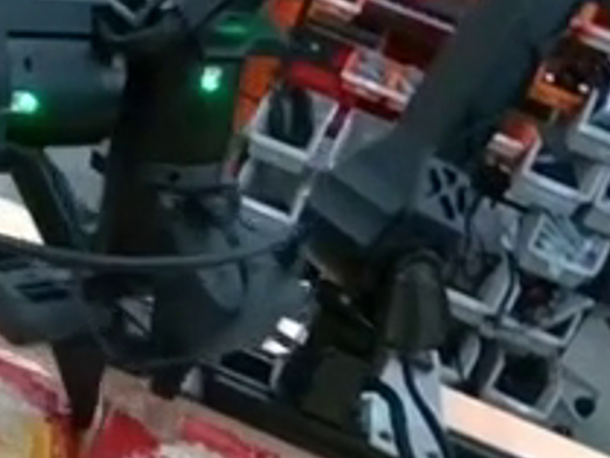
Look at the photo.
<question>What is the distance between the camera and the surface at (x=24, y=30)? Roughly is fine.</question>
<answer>14 inches</answer>
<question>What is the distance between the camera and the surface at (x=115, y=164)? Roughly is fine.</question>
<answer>17 inches</answer>
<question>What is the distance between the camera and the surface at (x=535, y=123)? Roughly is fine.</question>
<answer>82 inches</answer>
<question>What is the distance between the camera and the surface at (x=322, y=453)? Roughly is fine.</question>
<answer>22 inches</answer>
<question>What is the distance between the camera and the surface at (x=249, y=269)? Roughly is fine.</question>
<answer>17 inches</answer>
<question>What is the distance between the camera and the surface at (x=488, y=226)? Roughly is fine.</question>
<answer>86 inches</answer>
